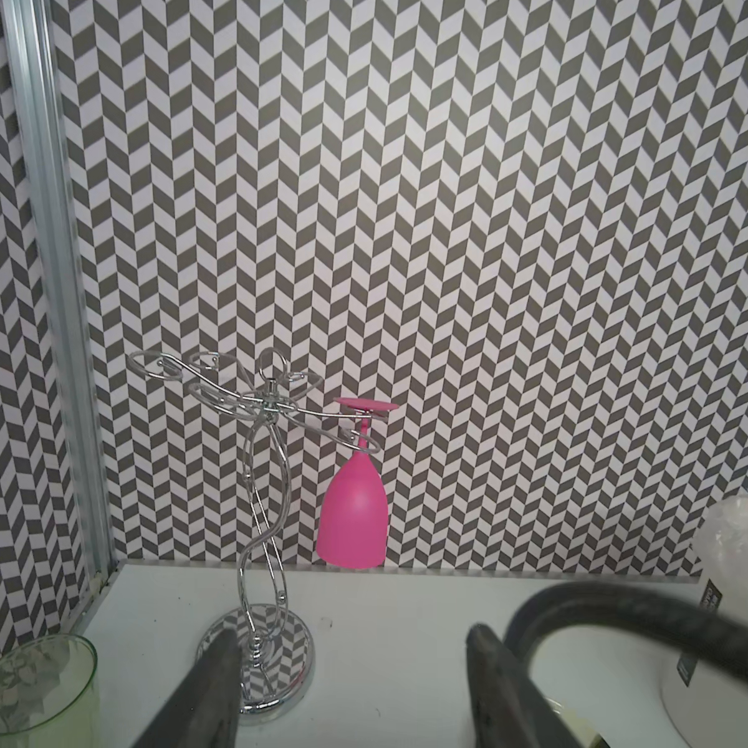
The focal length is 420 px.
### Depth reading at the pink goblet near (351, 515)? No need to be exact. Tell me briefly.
Roughly 18 inches.

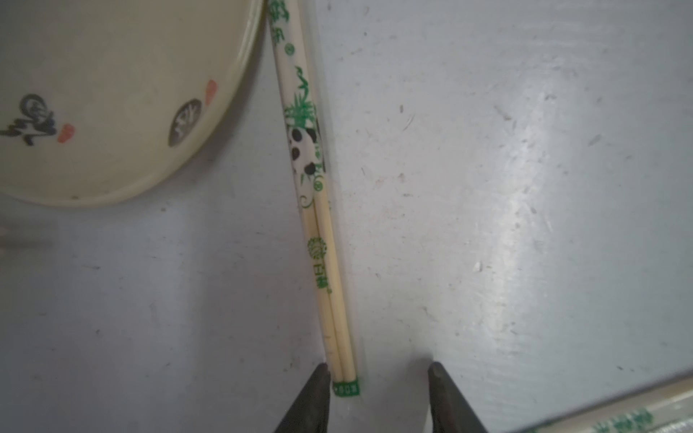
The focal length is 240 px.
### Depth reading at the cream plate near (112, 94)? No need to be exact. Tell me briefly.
Roughly 4 inches.

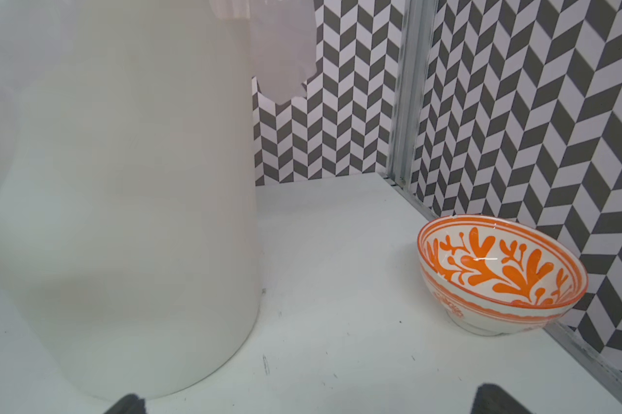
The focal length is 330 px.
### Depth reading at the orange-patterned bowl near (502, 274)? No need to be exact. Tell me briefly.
Roughly 12 inches.

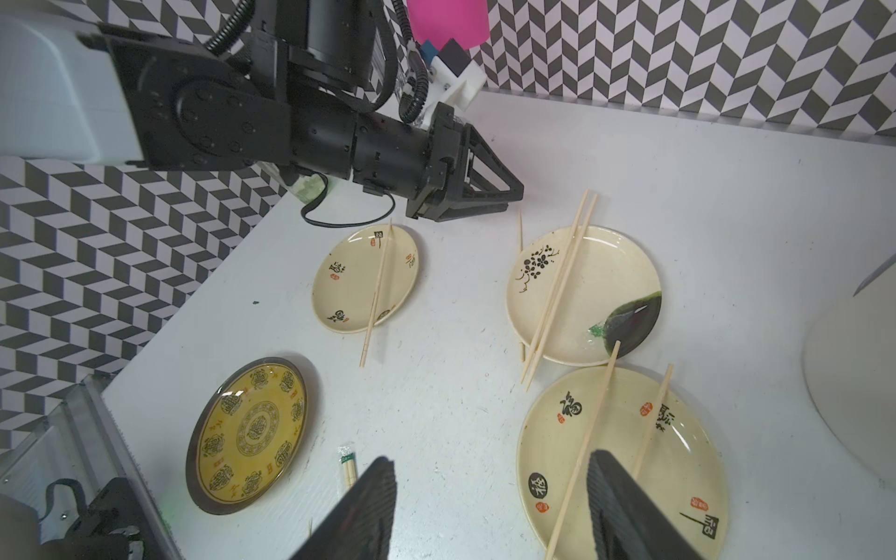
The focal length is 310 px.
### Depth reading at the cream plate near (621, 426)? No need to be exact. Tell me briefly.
Roughly 11 inches.

